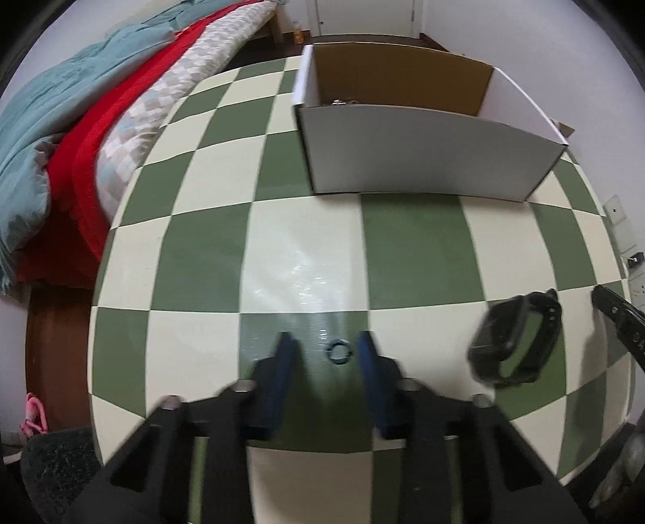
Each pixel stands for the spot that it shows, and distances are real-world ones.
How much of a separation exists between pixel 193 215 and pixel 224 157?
6.2 centimetres

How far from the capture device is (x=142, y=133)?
0.25 m

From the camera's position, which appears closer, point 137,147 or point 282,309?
point 282,309

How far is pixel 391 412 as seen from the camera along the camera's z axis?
2.73 inches

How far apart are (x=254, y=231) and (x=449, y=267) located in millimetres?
127

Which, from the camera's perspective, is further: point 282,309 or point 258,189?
point 258,189

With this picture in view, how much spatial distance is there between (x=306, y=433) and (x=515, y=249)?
18.1cm

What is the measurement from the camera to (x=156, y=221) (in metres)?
0.17

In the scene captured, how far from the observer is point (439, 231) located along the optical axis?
0.483 ft

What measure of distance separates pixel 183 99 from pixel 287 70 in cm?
16.3

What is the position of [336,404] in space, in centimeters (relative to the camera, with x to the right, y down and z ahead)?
(0.6, 6.9, 11.7)

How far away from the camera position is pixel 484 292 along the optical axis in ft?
0.43

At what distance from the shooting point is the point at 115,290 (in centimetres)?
15.2

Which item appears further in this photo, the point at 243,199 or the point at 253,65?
the point at 253,65

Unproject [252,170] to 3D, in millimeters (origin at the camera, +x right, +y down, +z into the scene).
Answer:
(-57, -81, 178)

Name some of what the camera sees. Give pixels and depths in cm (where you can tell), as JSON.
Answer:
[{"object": "black smartwatch", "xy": [512, 343], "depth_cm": 8.7}, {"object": "green-and-cream checkered table", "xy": [210, 258], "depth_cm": 15.4}, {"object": "open white cardboard box", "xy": [423, 153], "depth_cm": 12.3}, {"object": "small black ring", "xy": [339, 351]}]

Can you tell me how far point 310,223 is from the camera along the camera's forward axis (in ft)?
0.51

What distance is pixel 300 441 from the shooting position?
0.362 feet
